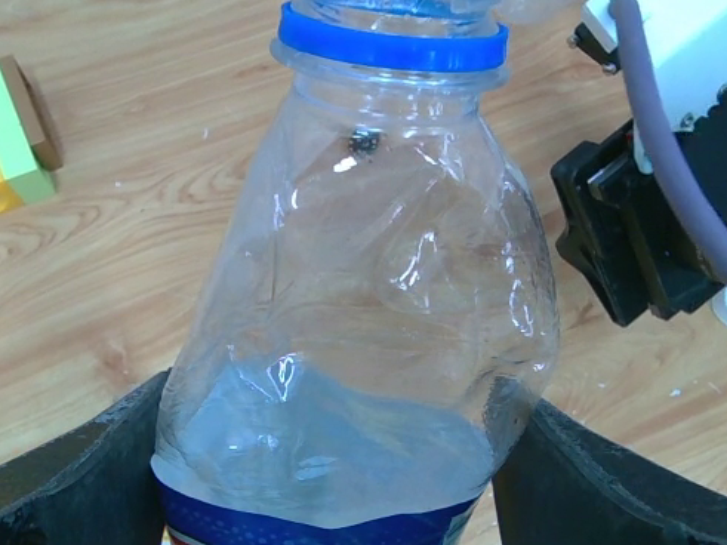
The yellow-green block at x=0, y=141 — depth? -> about 36.3 centimetres
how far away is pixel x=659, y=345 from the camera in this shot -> about 40.0 centimetres
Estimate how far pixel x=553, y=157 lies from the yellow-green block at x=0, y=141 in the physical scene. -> about 34.4 centimetres
